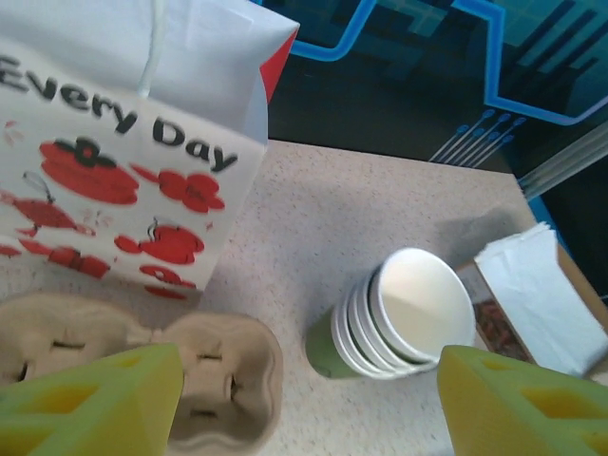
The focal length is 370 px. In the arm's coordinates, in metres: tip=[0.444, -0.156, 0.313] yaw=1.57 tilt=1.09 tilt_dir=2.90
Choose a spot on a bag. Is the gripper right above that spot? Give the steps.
Bag: pixel (125, 185)
Going straight down, the gripper lands at: (182, 425)
Offset right in the picture ~ -0.070 m
Offset up in the picture ~ 0.115 m
Picture right, in the arm's axes = (cos(yaw), sin(yaw)) = (cos(1.57), sin(1.57)) = (0.001, 1.000)
Picture up, in the arm's axes = (-sin(yaw), cos(yaw)) = (-1.000, 0.001)
Move = offset right * picture right + offset up * picture up = -0.070 * (0.001, 1.000) + 0.115 * (-1.000, 0.001) = (-0.115, -0.070) m
Target = tip + move = (0.444, -0.156) + (-0.115, -0.070) = (0.329, -0.226) m
Distance to move = sqrt((-0.115)**2 + (-0.070)**2) = 0.135 m
Lined up (within 0.02 m)? 0.135 >= 0.02, so no
